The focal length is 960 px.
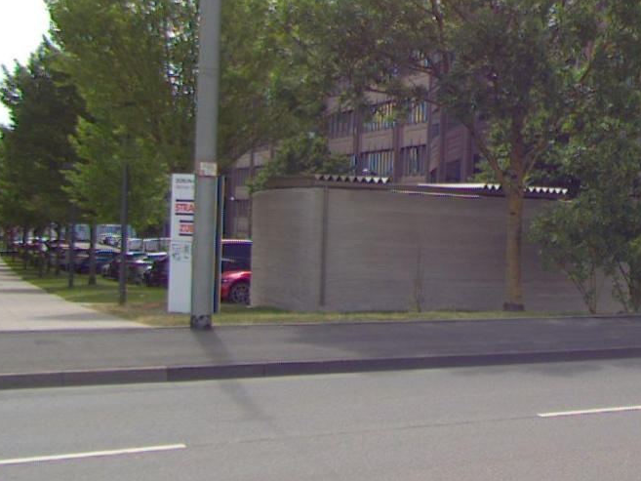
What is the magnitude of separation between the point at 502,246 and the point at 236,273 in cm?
1006

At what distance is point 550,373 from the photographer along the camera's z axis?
1034 centimetres

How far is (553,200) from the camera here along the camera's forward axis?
54.4ft

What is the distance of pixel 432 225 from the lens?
18615 millimetres

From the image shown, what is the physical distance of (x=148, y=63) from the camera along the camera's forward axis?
19921mm

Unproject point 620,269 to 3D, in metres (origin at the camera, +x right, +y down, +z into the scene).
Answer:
(5.71, 0.55, 17.75)

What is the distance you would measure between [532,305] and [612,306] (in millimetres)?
1693

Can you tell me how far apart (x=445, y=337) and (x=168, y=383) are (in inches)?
154

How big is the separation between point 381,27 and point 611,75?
410 cm

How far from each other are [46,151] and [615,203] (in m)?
21.8

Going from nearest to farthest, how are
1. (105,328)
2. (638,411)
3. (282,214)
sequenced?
(638,411)
(105,328)
(282,214)

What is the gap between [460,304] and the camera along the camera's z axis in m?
17.8

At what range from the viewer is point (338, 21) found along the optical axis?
14052 millimetres

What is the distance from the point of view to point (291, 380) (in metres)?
9.98

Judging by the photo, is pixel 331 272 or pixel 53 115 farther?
pixel 53 115

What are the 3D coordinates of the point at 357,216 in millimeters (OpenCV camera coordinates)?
(716, -430, 18117)

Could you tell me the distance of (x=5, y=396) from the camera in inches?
367

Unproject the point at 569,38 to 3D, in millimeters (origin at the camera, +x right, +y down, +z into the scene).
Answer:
(4103, -3237, 15501)

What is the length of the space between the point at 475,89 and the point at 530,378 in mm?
5694

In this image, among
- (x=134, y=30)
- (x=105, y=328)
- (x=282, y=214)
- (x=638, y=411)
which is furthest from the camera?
(x=282, y=214)

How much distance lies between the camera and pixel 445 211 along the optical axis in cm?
1868

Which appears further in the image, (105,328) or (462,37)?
(462,37)
